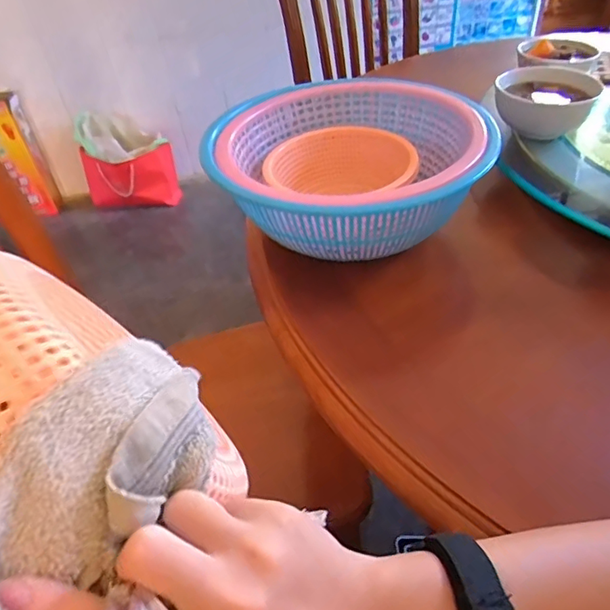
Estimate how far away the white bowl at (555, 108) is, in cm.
66.9
